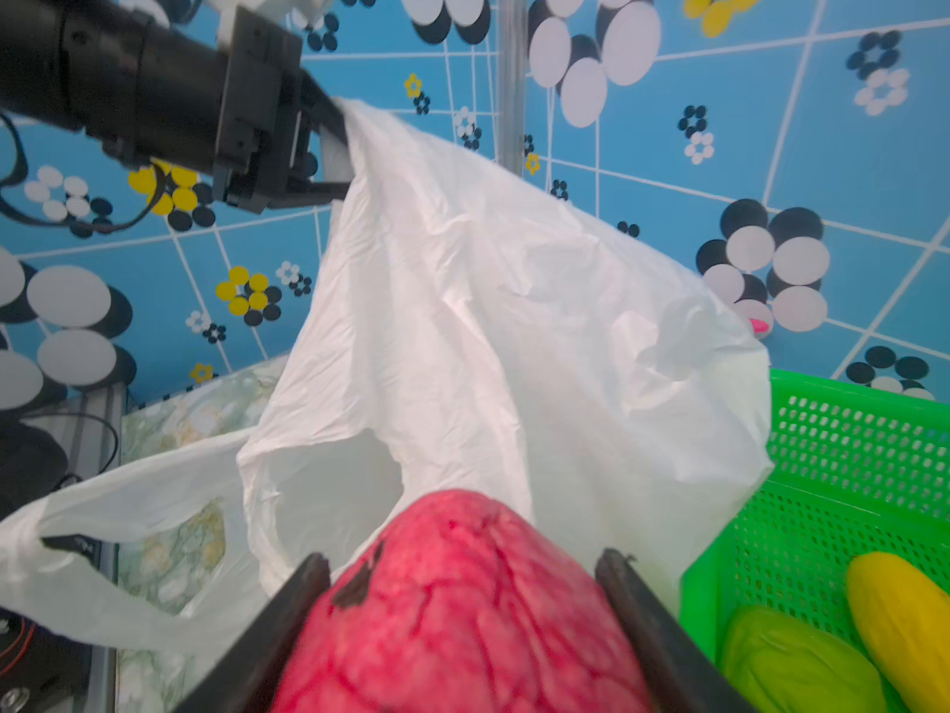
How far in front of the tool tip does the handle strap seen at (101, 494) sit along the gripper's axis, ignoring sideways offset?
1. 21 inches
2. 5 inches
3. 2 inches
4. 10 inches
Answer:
3
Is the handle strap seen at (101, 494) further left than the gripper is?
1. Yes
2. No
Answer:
1
